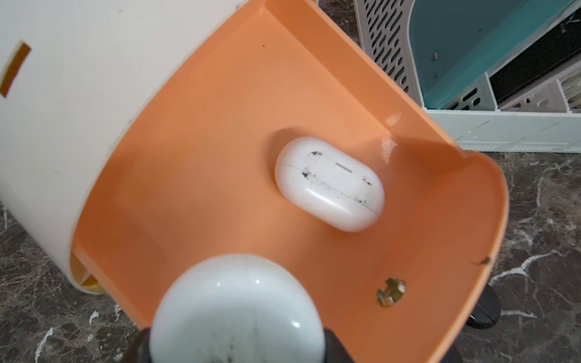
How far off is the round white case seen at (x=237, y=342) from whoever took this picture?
2.9 inches.
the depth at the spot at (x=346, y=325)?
6.6 inches.
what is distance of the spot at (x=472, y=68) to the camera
11.2 inches.
